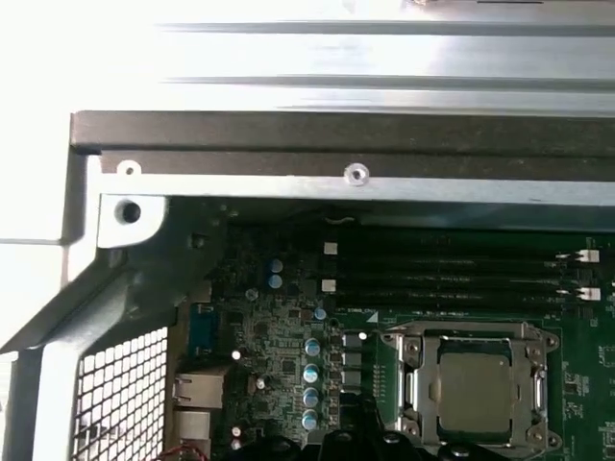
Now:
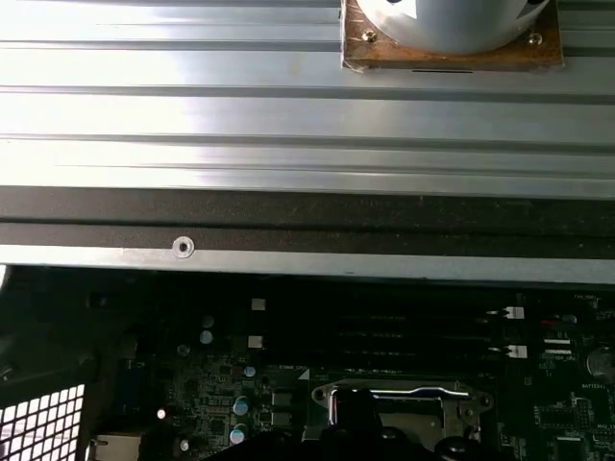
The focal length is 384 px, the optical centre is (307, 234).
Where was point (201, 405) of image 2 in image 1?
[271, 347]
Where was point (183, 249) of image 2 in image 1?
[356, 176]
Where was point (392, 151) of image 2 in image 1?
[455, 91]
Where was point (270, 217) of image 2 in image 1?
[452, 142]
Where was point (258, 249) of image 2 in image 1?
[437, 176]
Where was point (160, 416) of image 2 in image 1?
[236, 357]
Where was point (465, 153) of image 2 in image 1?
[532, 92]
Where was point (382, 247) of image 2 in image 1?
[569, 173]
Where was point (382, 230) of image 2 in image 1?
[570, 155]
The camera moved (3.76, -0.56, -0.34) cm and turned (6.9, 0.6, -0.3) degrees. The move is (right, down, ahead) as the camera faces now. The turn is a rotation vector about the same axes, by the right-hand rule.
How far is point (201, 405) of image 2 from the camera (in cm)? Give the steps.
In image 1: (271, 347)
Lens distortion: small
Without the rotation = (271, 347) rotated by (-6.9, -0.6, 0.3) degrees = (264, 399)
Disparity in x = 264 − 201 = 63 px
Pixels from centre = 264 − 307 = -43 px
Depth = (focal length × move right − pixels from centre × move ahead) ÷ disparity = (384 × 3.76 − (-43) × (-0.34)) ÷ 63 = (1443.84 − 14.62) ÷ 63 = 1429.22 ÷ 63 = 22.7 cm
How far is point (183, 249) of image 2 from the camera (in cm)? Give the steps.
In image 1: (356, 176)
Lens distortion: small
Without the rotation = (356, 176) rotated by (-6.9, -0.6, 0.3) degrees = (352, 223)
Disparity in x = 352 − 183 = 169 px
Pixels from centre = 352 − 307 = 45 px
Depth = (focal length × move right − pixels from centre × move ahead) ÷ disparity = (384 × 3.76 − 45 × (-0.34)) ÷ 169 = (1443.84 − (-15.3)) ÷ 169 = 1459.14 ÷ 169 = 8.6 cm
